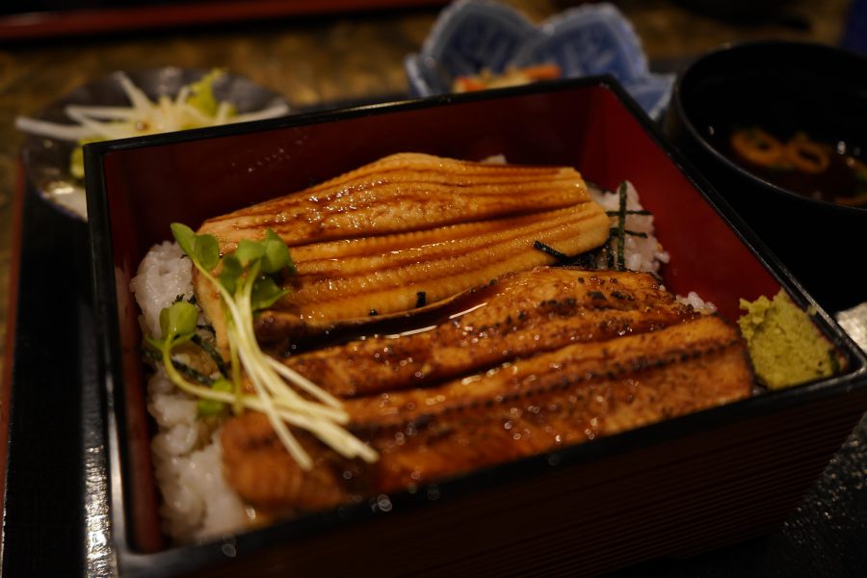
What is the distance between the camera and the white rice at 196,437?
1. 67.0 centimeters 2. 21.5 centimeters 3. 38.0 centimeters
2. 21.5 centimeters
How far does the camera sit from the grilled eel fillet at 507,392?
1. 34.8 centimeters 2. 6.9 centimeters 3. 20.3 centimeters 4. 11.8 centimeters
3. 20.3 centimeters
